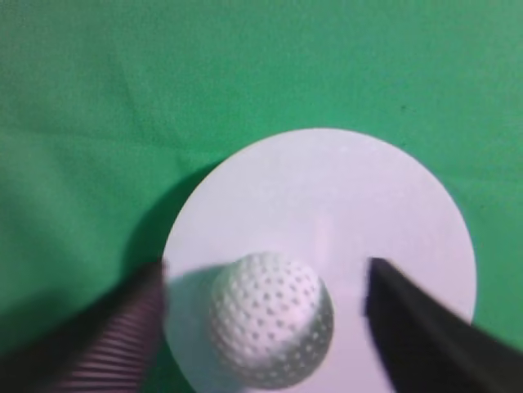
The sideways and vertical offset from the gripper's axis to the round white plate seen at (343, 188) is 30 millimeters to the right and 13 millimeters up.
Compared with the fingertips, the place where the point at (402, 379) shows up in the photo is lower.
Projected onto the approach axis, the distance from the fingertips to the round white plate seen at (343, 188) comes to 48 millimeters.
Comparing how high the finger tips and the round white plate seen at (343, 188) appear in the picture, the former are lower.
